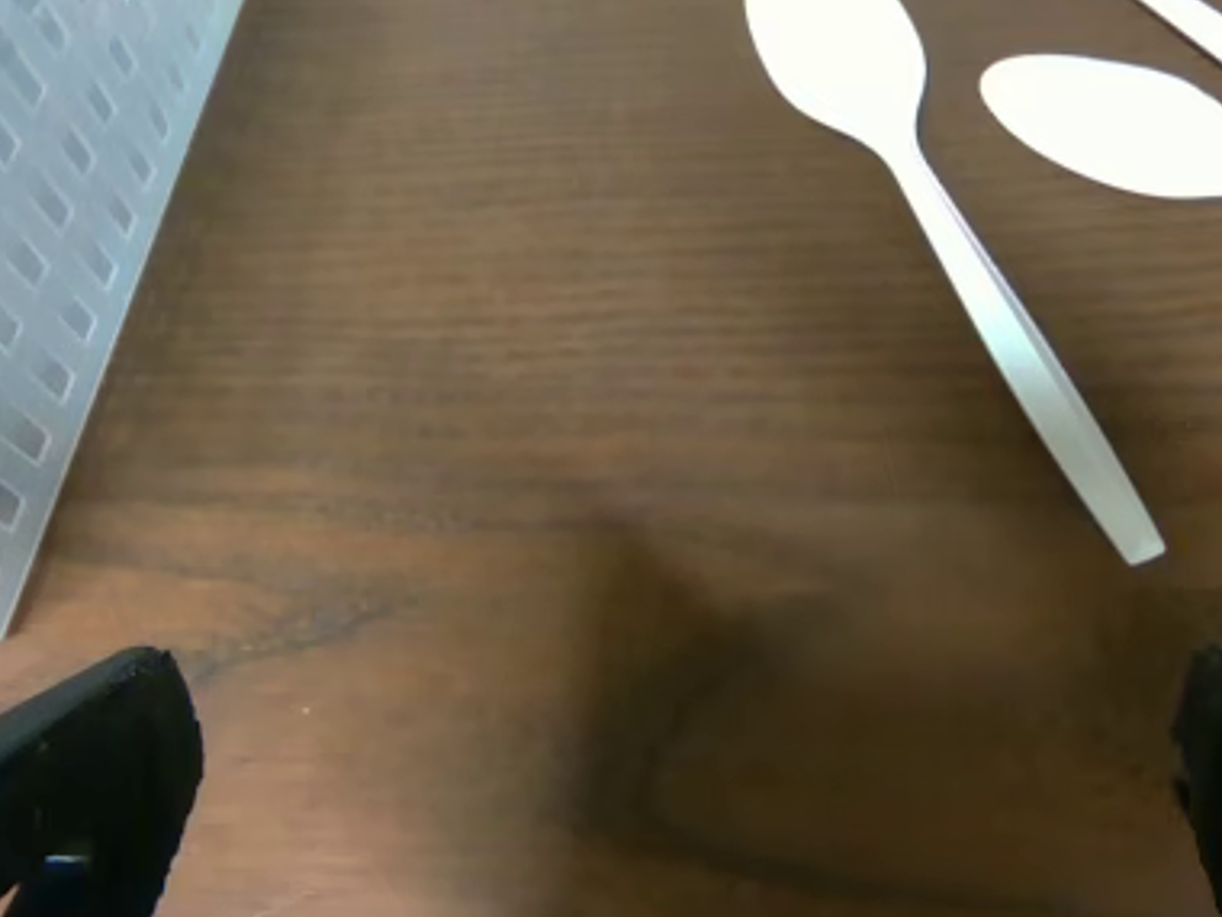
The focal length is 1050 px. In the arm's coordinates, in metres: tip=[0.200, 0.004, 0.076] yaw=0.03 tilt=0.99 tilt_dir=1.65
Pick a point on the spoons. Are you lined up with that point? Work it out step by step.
Spoons: at (937, 226)
Going straight down, the gripper lands at: (702, 850)
Error right in the image ≈ 0.053 m
Error up in the image ≈ 0.124 m
Image right, in the arm's axes = (cos(yaw), sin(yaw)) = (cos(0.03), sin(0.03)) = (1.000, 0.030)
Image up, in the arm's axes = (-sin(yaw), cos(yaw)) = (-0.030, 1.000)
Move = error right * image right + error up * image up = 0.053 * (1.000, 0.030) + 0.124 * (-0.030, 1.000) = (0.049, 0.126) m
New position = tip + move = (0.200, 0.004) + (0.049, 0.126) = (0.249, 0.130) m
Length of the move = sqrt(0.049^2 + 0.126^2) = 0.135 m
Lined up (within 0.02 m)? 0.135 >= 0.02, so no
